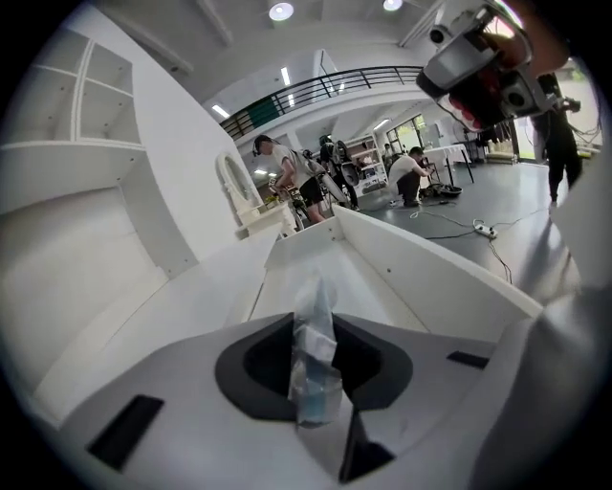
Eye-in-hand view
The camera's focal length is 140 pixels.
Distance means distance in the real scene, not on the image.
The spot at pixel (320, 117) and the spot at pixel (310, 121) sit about 30 cm from each other.
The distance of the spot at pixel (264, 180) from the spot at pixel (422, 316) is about 649 cm.
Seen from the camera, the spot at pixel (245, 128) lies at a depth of 313 cm.
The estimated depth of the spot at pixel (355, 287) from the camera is 25 cm.
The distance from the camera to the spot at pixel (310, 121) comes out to 308 cm.
